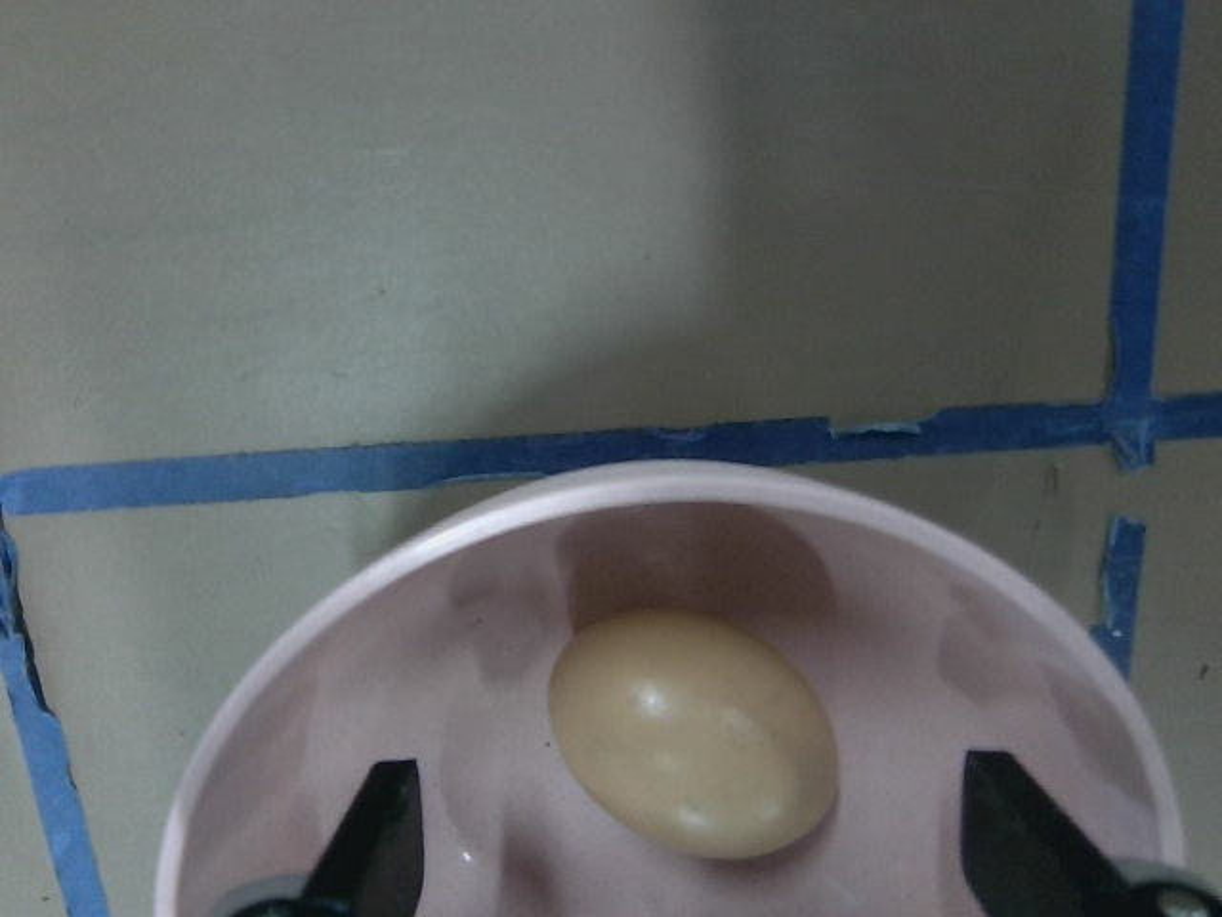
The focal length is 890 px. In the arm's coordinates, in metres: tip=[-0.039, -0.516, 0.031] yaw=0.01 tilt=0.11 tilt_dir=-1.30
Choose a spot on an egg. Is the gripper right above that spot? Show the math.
Egg: at (692, 732)
Where the gripper would land: (684, 779)
Gap right in the picture ≈ 0.001 m
Gap up in the picture ≈ 0.010 m
Picture right, in the arm's axes = (cos(yaw), sin(yaw)) = (cos(0.01), sin(0.01)) = (1.000, 0.010)
Picture up, in the arm's axes = (-sin(yaw), cos(yaw)) = (-0.010, 1.000)
Move = gap right · picture right + gap up · picture up = 0.001 · (1.000, 0.010) + 0.010 · (-0.010, 1.000) = (0.001, 0.010) m
Goal = tip + move = (-0.039, -0.516) + (0.001, 0.010) = (-0.038, -0.506) m
Distance to move = √(0.001² + 0.010²) = 0.010 m
Lined up (within 0.02 m)? 0.010 < 0.02, so yes
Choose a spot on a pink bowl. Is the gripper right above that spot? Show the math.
Pink bowl: at (898, 595)
Where the gripper would land: (684, 779)
Gap right in the picture ≈ 0.043 m
Gap up in the picture ≈ 0.029 m
Picture right, in the arm's axes = (cos(yaw), sin(yaw)) = (cos(0.01), sin(0.01)) = (1.000, 0.010)
Picture up, in the arm's axes = (-sin(yaw), cos(yaw)) = (-0.010, 1.000)
Move = gap right · picture right + gap up · picture up = 0.043 · (1.000, 0.010) + 0.029 · (-0.010, 1.000) = (0.043, 0.029) m
Goal = tip + move = (-0.039, -0.516) + (0.043, 0.029) = (0.004, -0.487) m
Distance to move = √(0.043² + 0.029²) = 0.052 m
Lined up (within 0.02 m)? 0.052 ≥ 0.02, so no
